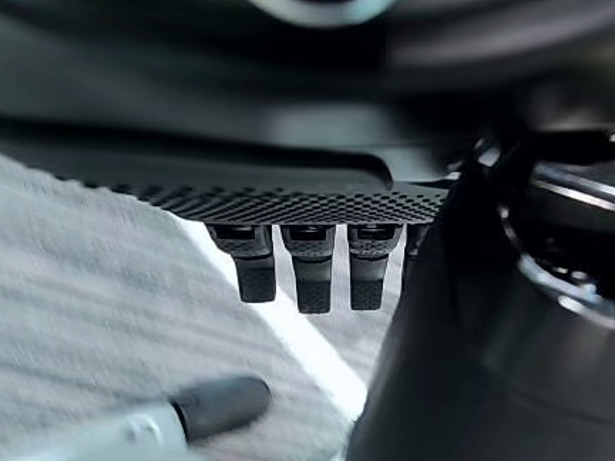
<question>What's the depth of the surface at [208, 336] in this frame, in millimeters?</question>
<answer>568 mm</answer>
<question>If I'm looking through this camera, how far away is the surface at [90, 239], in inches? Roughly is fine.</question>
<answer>22 in</answer>
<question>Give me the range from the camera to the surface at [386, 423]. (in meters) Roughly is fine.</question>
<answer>0.08 m</answer>
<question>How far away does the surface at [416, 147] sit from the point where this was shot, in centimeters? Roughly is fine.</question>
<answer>7 cm</answer>
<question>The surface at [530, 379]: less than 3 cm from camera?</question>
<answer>nope</answer>
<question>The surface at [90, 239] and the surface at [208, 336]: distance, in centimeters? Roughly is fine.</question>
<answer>18 cm</answer>
